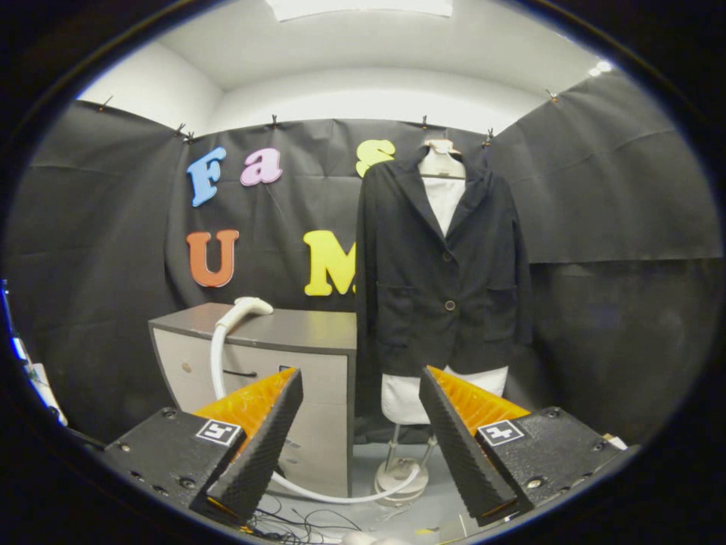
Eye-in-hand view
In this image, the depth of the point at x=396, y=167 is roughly 558 mm.
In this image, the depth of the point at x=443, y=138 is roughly 1051 mm.
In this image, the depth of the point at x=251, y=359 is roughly 411 mm.
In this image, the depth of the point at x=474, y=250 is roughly 532 mm.
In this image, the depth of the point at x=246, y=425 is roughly 76 mm.
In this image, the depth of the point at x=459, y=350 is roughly 495 mm.
